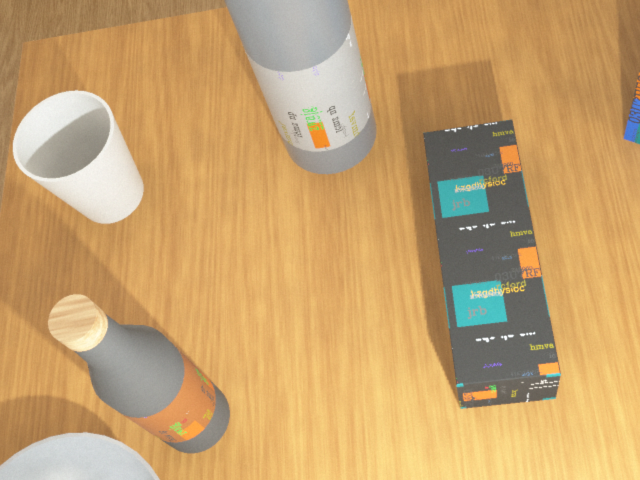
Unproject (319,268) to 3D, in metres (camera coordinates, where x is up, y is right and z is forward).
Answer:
(-0.025, 0.000, 0.748)

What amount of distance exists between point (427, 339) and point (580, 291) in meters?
0.13

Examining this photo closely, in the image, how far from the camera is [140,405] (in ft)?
1.88

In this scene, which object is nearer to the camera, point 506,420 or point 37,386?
point 506,420

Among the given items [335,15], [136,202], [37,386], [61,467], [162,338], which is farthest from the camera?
[136,202]

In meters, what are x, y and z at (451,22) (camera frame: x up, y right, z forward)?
(0.213, 0.128, 0.838)

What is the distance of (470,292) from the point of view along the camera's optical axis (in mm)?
642

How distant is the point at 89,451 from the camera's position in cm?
67.3

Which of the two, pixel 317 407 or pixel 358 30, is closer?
pixel 317 407

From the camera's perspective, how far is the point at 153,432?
636mm

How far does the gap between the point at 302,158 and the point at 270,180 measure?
0.137 ft

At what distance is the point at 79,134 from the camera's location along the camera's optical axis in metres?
0.79

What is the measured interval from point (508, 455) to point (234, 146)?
379 mm

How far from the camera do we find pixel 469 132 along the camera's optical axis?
0.70 metres

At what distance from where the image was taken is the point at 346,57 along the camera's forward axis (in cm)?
66.9

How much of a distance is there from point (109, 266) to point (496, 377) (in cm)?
37.3

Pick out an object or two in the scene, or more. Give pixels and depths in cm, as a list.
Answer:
- cup [71,147]: 79.8 cm
- bottle [143,376]: 56.1 cm

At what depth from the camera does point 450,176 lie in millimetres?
688
